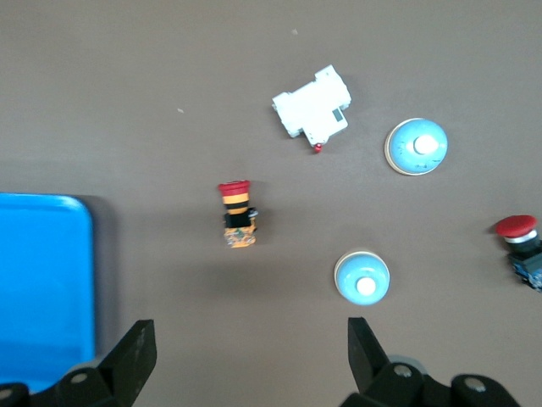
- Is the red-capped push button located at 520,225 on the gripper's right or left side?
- right
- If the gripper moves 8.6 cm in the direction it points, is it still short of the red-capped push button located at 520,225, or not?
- yep
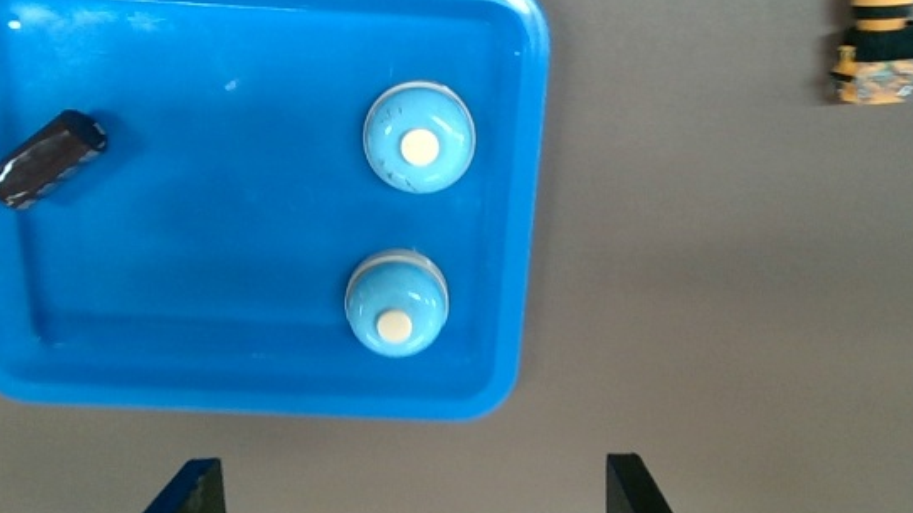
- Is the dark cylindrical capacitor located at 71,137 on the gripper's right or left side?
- left
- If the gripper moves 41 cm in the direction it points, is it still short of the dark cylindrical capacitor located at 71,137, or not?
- nope
